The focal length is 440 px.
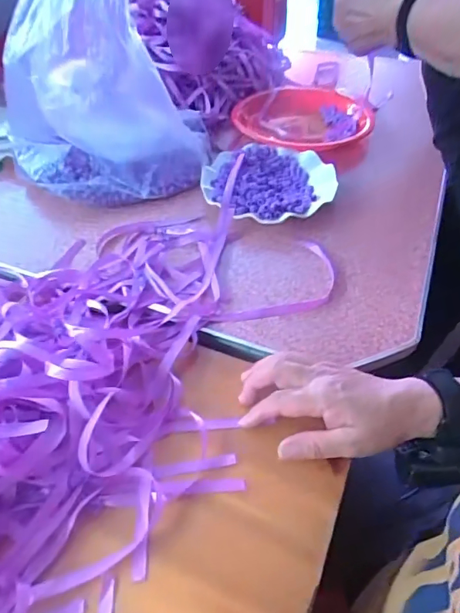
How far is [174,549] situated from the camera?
318mm

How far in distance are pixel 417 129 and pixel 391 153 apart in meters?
0.069

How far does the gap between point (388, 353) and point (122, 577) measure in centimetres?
29.8

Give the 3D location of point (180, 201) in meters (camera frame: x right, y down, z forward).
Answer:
(-0.069, -0.147, 0.616)

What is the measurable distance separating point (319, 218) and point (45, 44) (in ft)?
1.244

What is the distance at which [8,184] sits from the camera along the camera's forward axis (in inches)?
26.10

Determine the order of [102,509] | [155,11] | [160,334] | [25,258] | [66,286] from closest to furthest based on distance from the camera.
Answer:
1. [102,509]
2. [160,334]
3. [66,286]
4. [25,258]
5. [155,11]

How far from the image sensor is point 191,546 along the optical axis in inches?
12.59

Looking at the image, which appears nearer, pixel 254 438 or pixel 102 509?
pixel 102 509

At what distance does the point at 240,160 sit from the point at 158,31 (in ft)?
1.086

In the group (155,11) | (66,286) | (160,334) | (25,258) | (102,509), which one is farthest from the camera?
(155,11)

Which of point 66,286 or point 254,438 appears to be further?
point 66,286

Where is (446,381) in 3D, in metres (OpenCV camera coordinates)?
(0.187, 0.065, 0.379)

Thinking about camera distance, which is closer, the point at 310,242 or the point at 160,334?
the point at 160,334

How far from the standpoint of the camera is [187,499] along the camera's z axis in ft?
1.115

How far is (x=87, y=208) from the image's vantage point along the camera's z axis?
0.596 meters

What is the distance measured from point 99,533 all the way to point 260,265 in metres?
0.321

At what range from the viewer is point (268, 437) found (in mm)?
371

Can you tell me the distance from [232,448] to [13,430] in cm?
17.0

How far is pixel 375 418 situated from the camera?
1.132ft

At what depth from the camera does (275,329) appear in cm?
45.6

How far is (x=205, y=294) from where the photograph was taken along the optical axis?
491 millimetres

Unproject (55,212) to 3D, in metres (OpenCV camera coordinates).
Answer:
(-0.238, -0.128, 0.600)
